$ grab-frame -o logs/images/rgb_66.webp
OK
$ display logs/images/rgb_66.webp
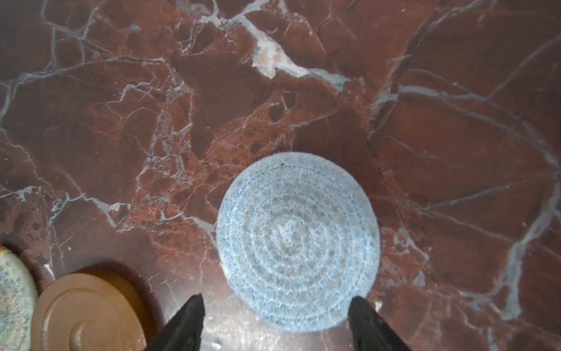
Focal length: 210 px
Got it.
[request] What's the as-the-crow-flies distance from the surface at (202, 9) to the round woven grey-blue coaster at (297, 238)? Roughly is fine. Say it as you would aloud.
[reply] One hundred sixty-two millimetres.
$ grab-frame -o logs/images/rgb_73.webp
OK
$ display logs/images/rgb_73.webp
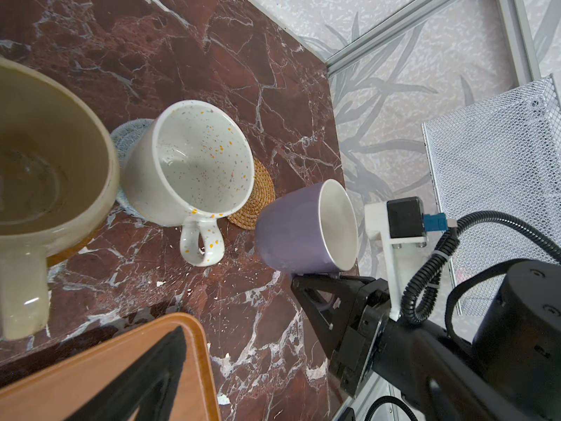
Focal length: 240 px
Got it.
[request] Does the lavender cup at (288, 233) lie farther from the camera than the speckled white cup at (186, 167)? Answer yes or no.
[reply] No.
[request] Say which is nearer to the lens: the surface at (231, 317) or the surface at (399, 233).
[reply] The surface at (399, 233).
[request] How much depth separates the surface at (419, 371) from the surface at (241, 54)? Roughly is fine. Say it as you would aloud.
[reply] Three hundred five millimetres.
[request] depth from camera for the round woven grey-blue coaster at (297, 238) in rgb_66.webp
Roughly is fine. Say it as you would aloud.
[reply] One hundred thirty-eight millimetres.
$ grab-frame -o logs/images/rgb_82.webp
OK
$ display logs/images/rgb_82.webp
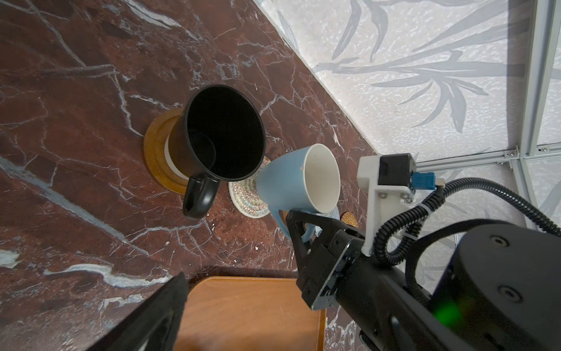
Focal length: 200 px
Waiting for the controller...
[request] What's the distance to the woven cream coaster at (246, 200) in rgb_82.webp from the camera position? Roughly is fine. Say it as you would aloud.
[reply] Three hundred seventeen millimetres.
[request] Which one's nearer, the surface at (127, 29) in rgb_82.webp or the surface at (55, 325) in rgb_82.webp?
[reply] The surface at (55, 325) in rgb_82.webp.
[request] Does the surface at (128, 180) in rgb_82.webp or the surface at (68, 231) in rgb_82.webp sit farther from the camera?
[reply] The surface at (128, 180) in rgb_82.webp.
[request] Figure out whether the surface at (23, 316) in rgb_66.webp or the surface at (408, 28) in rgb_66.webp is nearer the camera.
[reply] The surface at (408, 28) in rgb_66.webp.
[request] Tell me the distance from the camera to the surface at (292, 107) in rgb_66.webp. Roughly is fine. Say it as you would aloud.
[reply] One hundred forty-four millimetres.
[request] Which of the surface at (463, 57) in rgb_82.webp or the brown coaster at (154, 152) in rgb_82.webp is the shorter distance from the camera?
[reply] The brown coaster at (154, 152) in rgb_82.webp.
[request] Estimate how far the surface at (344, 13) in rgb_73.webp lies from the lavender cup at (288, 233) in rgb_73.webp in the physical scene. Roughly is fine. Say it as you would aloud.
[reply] Five hundred fifty-two millimetres.
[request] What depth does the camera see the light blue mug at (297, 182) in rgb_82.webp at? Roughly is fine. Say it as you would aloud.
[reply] Two hundred twenty-nine millimetres.
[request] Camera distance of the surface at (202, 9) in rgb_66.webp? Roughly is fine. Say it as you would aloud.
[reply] One hundred fifty-four millimetres.
